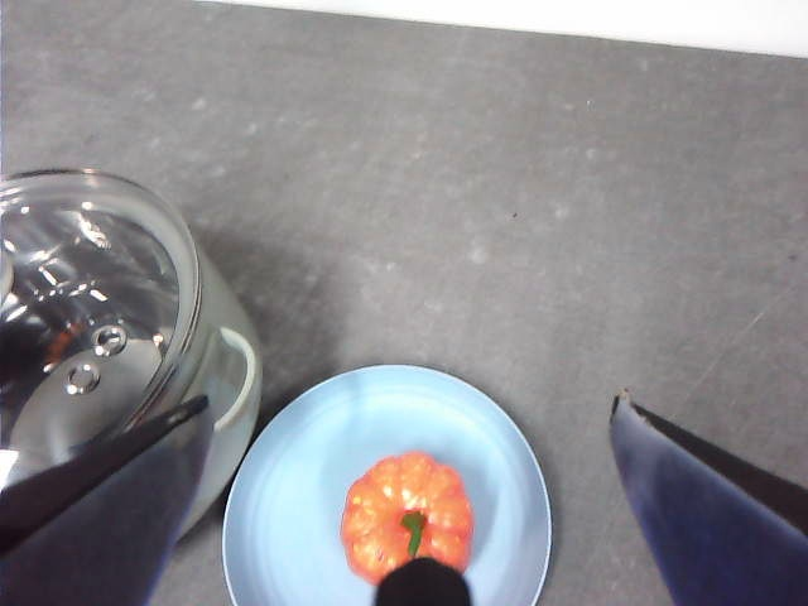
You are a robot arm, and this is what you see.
TCP delta to the plate at pixel <284, 506>: 8.4 centimeters to the left / 18.8 centimeters down / 18.4 centimeters forward
